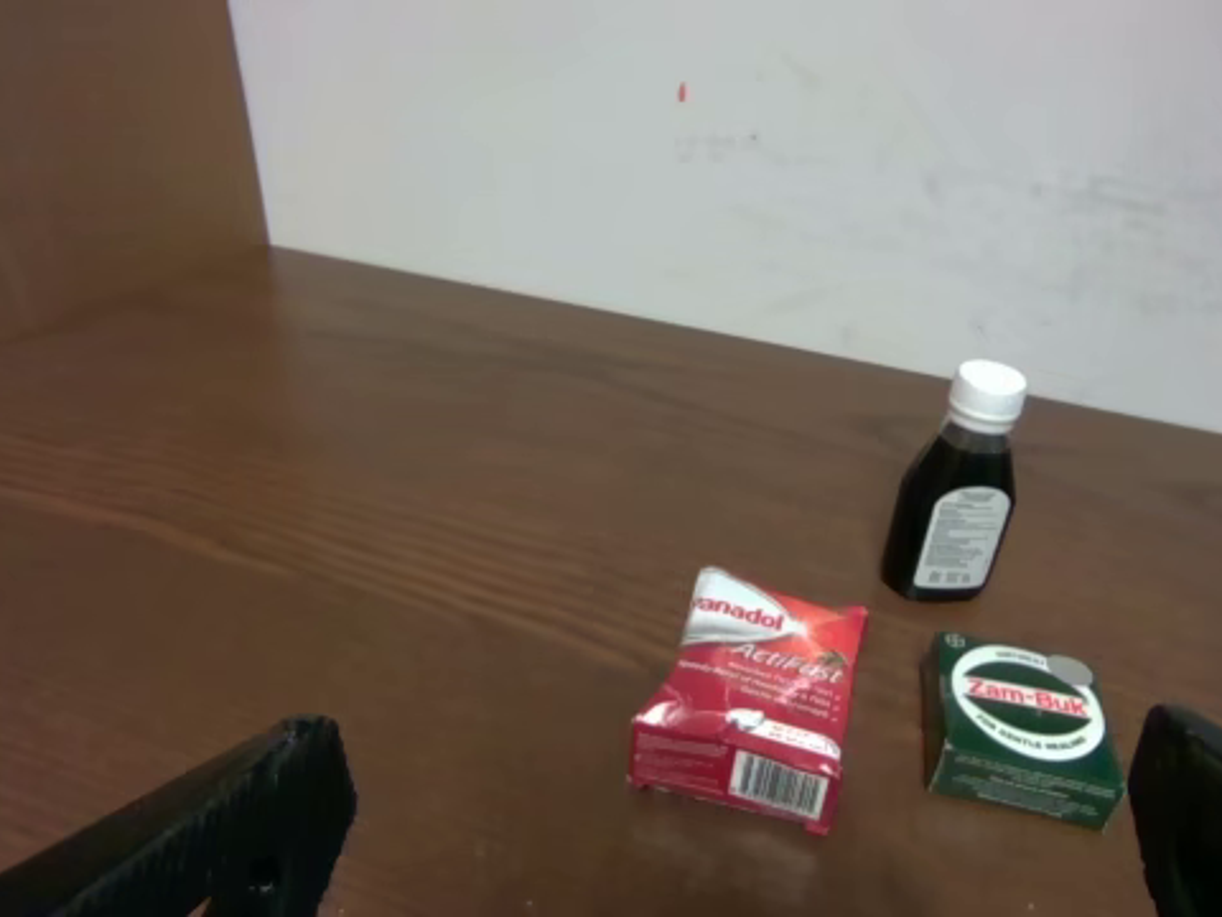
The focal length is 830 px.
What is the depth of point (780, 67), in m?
0.53
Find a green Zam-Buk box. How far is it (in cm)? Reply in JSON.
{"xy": [1017, 739], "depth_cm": 28.7}
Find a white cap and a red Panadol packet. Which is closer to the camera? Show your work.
White cap: pixel (989, 385), depth: about 33.5 cm
Red Panadol packet: pixel (742, 722), depth: about 26.8 cm
Compare the depths: 26.8 < 33.5
Answer: red Panadol packet
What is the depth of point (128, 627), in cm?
32.4
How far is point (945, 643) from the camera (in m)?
0.33
